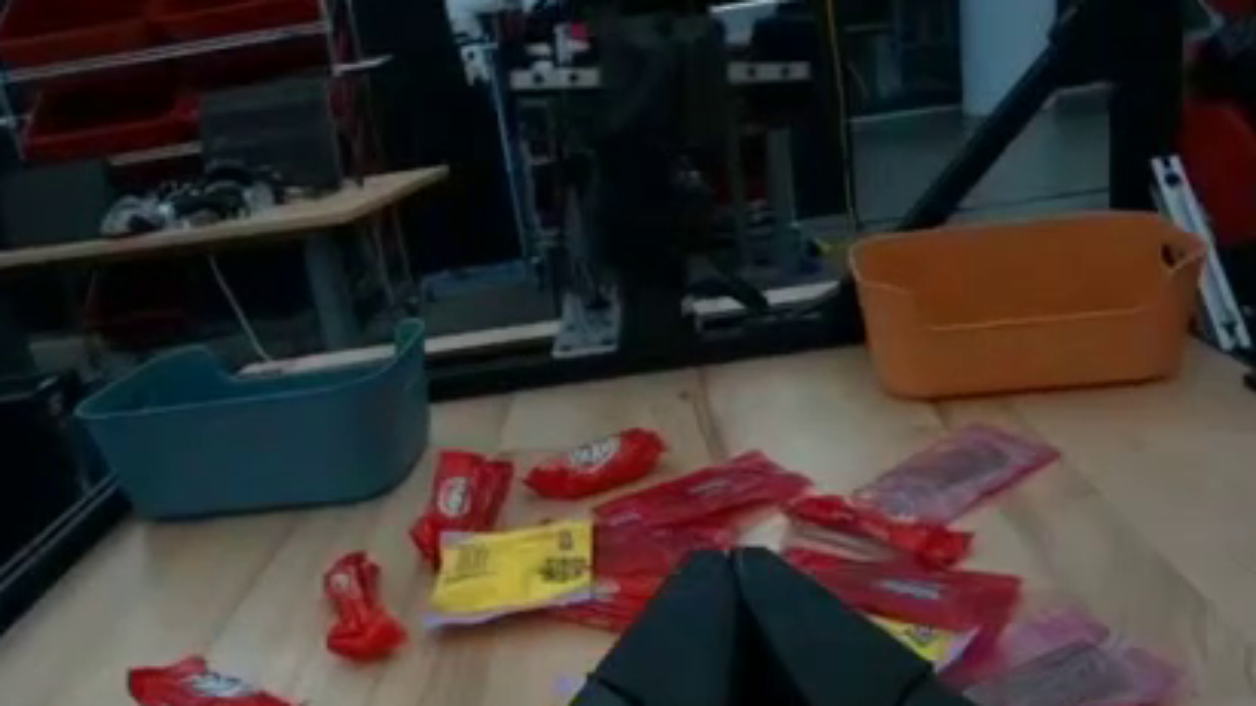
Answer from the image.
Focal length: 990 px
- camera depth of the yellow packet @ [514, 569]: 47.4 cm
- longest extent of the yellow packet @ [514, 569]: 7.4 cm
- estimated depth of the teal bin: 58.1 cm
